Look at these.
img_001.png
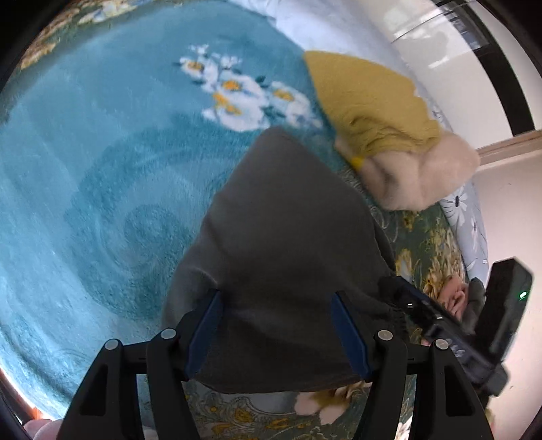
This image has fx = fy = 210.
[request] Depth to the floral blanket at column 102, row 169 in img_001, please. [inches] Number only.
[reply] 5.6
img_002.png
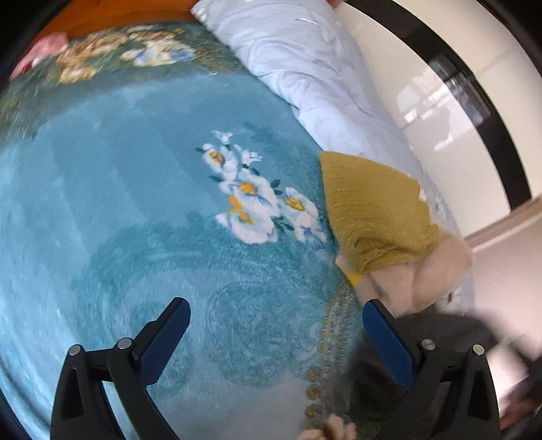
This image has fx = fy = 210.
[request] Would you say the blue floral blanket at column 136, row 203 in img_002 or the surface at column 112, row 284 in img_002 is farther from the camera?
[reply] blue floral blanket at column 136, row 203 in img_002
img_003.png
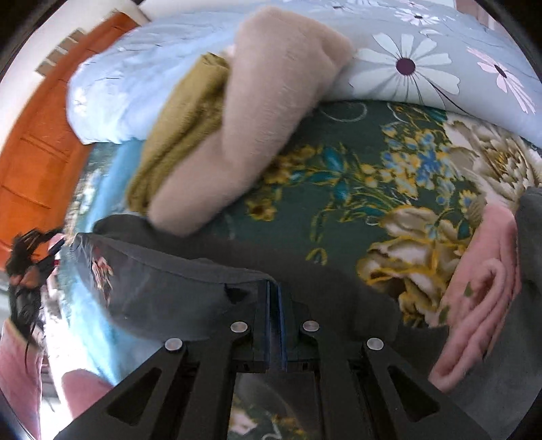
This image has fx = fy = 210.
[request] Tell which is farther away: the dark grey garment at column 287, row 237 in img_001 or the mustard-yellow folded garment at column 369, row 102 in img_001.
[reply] mustard-yellow folded garment
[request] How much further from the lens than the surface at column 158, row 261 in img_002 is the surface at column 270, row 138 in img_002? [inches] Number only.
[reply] 6.9
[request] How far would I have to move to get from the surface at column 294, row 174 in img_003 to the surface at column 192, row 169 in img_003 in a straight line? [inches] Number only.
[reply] 5.0
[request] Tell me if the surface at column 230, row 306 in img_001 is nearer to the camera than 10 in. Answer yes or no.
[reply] yes
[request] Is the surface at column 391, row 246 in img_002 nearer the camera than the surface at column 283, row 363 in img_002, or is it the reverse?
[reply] surface at column 283, row 363 in img_002
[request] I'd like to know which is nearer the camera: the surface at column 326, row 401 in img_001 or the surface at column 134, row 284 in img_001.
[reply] surface at column 134, row 284 in img_001
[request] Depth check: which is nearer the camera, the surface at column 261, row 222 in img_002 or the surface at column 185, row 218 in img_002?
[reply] surface at column 185, row 218 in img_002
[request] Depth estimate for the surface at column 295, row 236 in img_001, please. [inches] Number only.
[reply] 5.7
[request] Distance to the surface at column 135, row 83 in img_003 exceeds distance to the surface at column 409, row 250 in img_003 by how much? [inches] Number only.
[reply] 11.5
